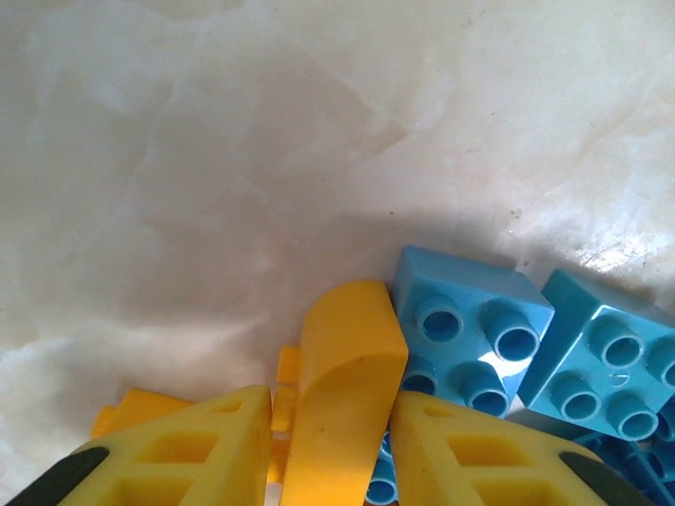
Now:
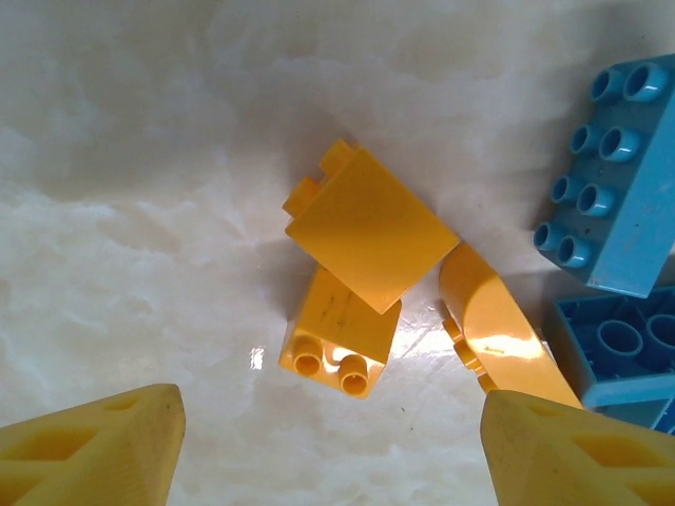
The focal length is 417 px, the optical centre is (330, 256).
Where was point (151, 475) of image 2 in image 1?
on the gripper
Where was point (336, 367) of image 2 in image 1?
out of view
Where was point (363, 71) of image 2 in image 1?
[98, 338]
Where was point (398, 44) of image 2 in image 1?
[119, 304]
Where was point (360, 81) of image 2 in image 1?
[100, 348]
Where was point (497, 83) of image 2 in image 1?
[247, 307]
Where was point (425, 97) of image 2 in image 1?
[177, 342]
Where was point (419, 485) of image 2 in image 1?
out of view
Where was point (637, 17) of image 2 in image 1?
[373, 197]
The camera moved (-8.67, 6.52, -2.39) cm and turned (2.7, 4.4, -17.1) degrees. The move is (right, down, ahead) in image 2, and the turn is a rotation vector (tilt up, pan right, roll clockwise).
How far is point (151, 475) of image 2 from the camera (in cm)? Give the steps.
Match in image 1: it moves with the camera, so can't triangulate
Depth ≈ 7.9 cm
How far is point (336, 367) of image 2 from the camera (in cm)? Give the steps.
Match in image 1: out of view, so can't triangulate
Depth ≈ 13.3 cm
